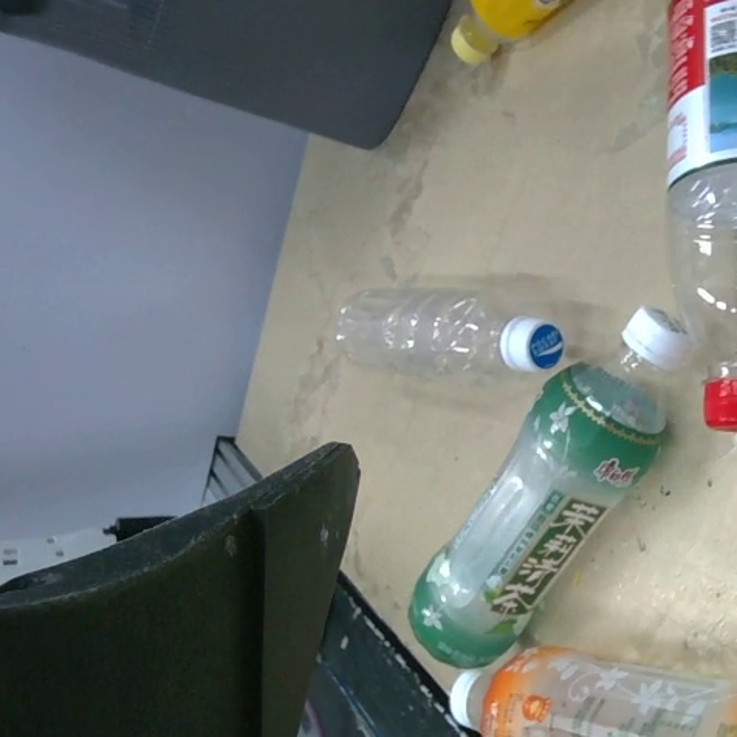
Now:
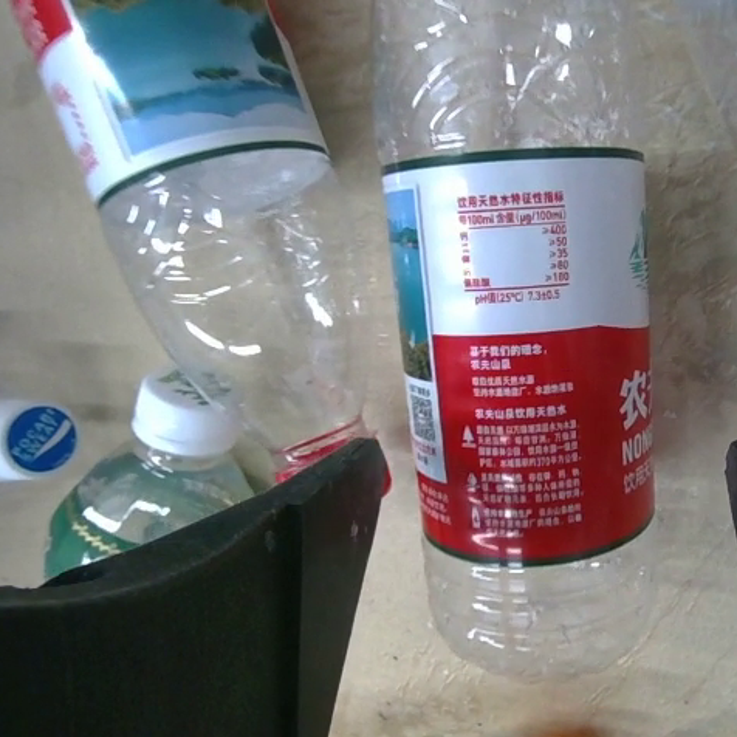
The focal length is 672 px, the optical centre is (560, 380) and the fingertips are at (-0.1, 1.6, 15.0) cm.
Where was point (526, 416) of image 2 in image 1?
out of view
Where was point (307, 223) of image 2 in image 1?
out of view
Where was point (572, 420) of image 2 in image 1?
out of view
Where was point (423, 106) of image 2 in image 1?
out of view
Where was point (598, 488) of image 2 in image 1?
out of view
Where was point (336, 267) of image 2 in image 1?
out of view
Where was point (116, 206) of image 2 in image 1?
[686, 182]
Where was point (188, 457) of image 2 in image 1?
[649, 367]
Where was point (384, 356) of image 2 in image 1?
out of view
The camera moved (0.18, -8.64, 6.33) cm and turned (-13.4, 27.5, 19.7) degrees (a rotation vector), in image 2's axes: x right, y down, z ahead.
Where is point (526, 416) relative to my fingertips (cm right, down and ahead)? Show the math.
In image 1: out of view, so can't triangulate
Depth by eye ≈ 14.4 cm
Right of the camera = (x - centre x) × depth / focal length = (526 - 560) × 14.4 / 672 = -0.7 cm
Down from the camera = (y - centre y) × depth / focal length = (416 - 380) × 14.4 / 672 = 0.8 cm
From the fingertips = (right, down, depth) - fingertips = (-0.7, 0.8, 14.4) - (-0.1, 1.6, 15.0) = (-0.6, -0.8, -0.6) cm
Between the fingers? yes
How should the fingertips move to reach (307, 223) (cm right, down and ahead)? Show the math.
In image 1: out of view, so can't triangulate
Depth by eye ≈ 18.2 cm
Right of the camera = (x - centre x) × depth / focal length = (307 - 560) × 18.2 / 672 = -6.9 cm
Down from the camera = (y - centre y) × depth / focal length = (223 - 380) × 18.2 / 672 = -4.3 cm
From the fingertips = (right, down, depth) - fingertips = (-6.9, -4.3, 18.2) - (-0.1, 1.6, 15.0) = (-6.8, -5.9, 3.2) cm
Between the fingers? no
